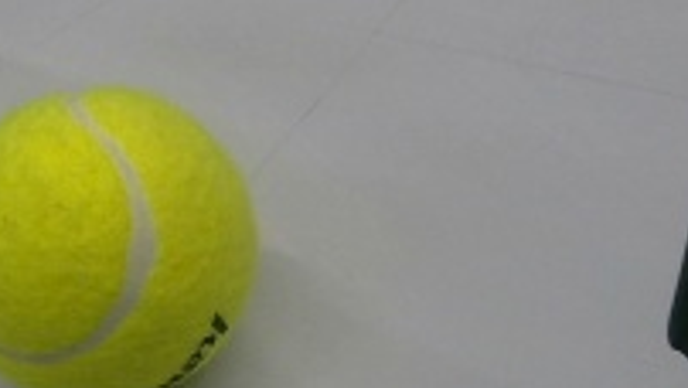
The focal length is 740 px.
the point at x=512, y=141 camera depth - 25 centimeters
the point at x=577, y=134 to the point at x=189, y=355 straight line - 17 centimeters
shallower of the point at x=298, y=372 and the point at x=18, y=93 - the point at x=298, y=372
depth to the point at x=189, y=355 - 14 centimeters
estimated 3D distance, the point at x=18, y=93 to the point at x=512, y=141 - 17 centimeters
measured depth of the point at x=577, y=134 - 26 centimeters
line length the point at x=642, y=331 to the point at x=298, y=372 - 9 centimeters
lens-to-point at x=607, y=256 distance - 21 centimeters
